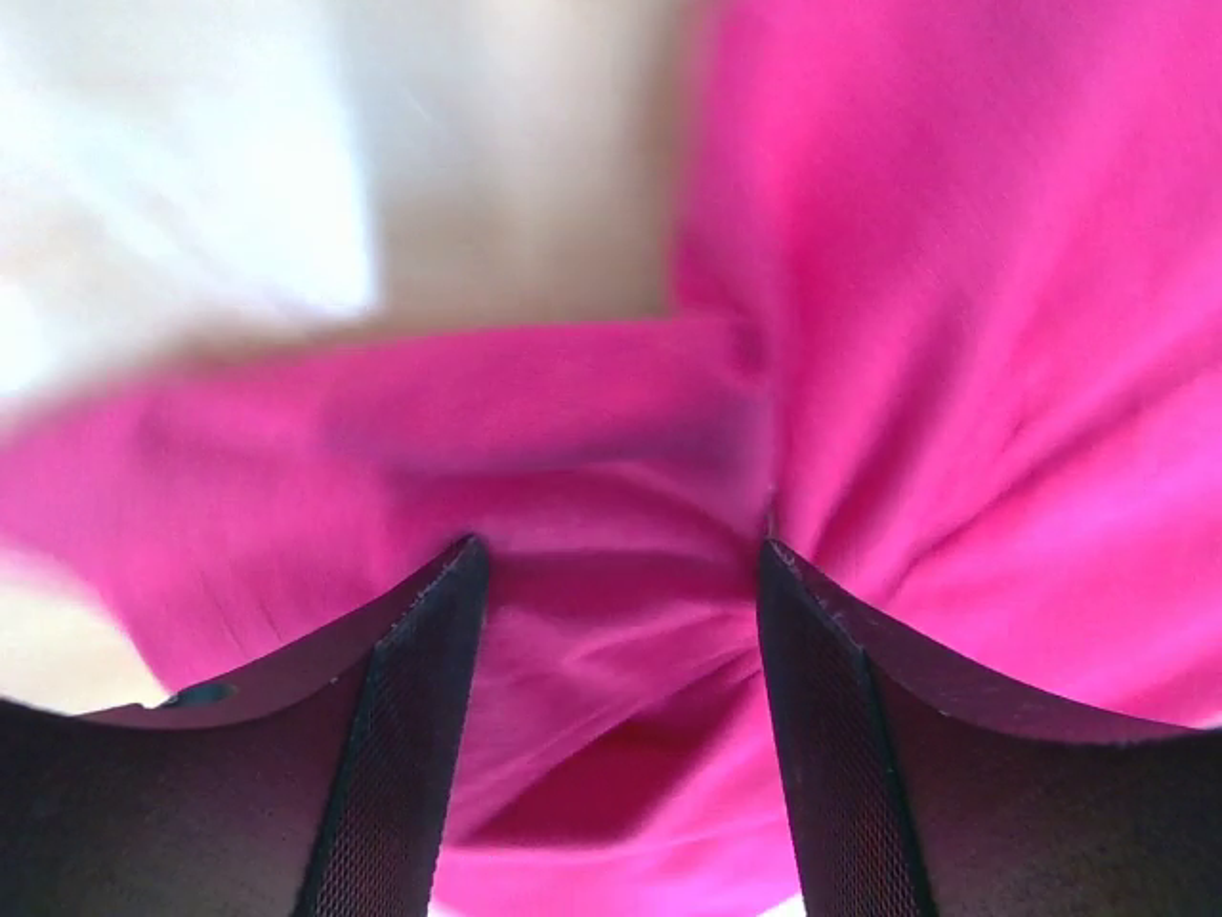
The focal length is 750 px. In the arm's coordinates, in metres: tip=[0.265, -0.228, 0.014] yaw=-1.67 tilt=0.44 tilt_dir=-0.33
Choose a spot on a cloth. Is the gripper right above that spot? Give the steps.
Cloth: pixel (936, 358)
Spot straight below the gripper: (617, 562)
Offset right in the picture ≈ 0.056 m
Offset up in the picture ≈ 0.043 m
Picture right, in the arm's axes = (cos(yaw), sin(yaw)) = (cos(-1.67), sin(-1.67)) = (-0.099, -0.995)
Picture up, in the arm's axes = (-sin(yaw), cos(yaw)) = (0.995, -0.099)
Move = offset right × picture right + offset up × picture up = 0.056 × (-0.099, -0.995) + 0.043 × (0.995, -0.099) = (0.037, -0.060) m
Target = tip + move = (0.265, -0.228) + (0.037, -0.060) = (0.302, -0.288) m
Distance to move = √(0.037² + (-0.060)²) = 0.070 m
Lined up (within 0.02 m)? 0.070 ≥ 0.02, so no
